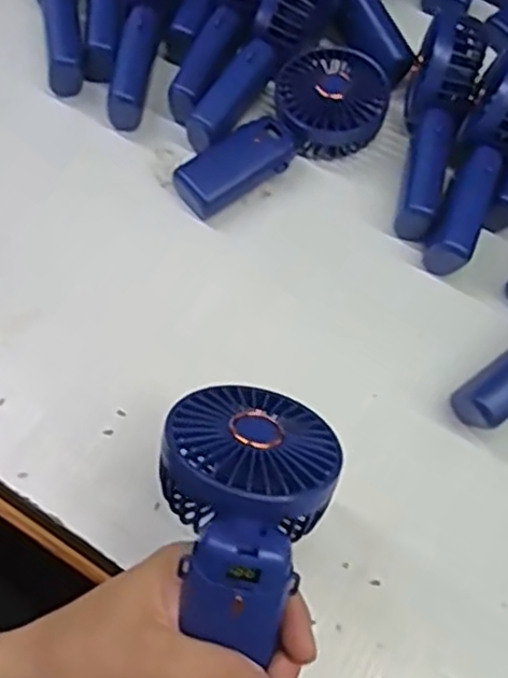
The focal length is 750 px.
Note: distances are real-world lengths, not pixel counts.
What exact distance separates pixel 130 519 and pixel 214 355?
4.77 inches

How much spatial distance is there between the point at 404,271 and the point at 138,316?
0.639 feet

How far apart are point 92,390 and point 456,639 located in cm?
26.6

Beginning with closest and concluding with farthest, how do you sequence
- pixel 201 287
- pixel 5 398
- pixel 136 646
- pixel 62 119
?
pixel 136 646
pixel 5 398
pixel 201 287
pixel 62 119

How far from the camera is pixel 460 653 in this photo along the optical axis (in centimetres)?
42.9

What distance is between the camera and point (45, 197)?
555 millimetres

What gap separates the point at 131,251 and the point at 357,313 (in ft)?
0.557

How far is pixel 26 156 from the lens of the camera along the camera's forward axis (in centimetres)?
56.8

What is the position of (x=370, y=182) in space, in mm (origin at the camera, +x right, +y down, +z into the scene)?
(92, -123, 582)

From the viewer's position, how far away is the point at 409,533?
0.458m

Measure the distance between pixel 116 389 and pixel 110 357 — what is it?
2.4cm

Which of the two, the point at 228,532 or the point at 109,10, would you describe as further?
the point at 109,10

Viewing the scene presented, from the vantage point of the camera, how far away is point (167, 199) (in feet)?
1.849

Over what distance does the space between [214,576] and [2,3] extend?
547 millimetres

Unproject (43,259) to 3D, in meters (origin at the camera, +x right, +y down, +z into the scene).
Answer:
(-0.151, -0.057, 0.531)

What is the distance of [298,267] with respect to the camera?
21.28 inches

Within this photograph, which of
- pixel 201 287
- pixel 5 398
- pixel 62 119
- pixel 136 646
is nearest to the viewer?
pixel 136 646

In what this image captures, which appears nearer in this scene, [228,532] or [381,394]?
[228,532]

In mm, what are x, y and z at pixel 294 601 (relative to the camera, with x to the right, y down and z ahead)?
(18, 116, 335)

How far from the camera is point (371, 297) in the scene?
535 millimetres

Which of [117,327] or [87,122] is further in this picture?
[87,122]

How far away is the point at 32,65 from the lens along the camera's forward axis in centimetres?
59.9

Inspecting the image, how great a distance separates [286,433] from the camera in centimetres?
36.5
